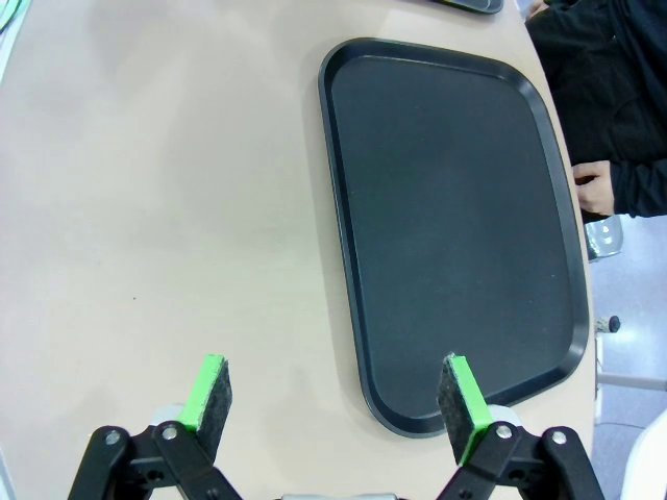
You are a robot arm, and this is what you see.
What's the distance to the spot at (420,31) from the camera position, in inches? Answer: 13.3 in
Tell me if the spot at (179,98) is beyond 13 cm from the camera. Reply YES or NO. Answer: YES
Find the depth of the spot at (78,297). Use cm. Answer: 22.7 cm
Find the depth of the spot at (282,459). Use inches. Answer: 10.0 in
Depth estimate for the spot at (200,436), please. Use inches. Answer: 3.7 in
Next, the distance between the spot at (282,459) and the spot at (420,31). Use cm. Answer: 42.0 cm
